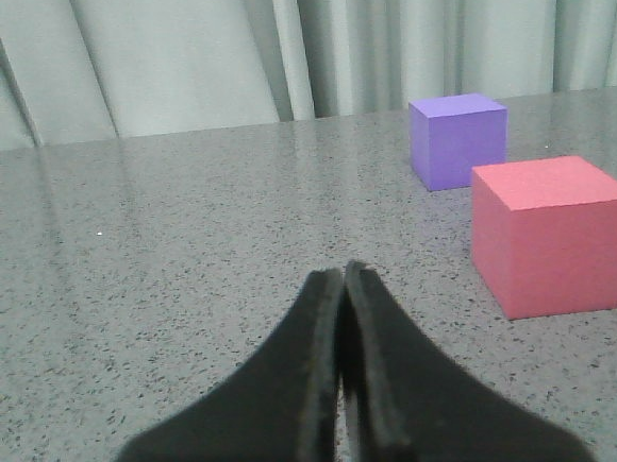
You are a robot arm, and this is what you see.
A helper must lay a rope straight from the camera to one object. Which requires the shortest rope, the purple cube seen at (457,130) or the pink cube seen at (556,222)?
the pink cube
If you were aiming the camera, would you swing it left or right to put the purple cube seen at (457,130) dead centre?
right
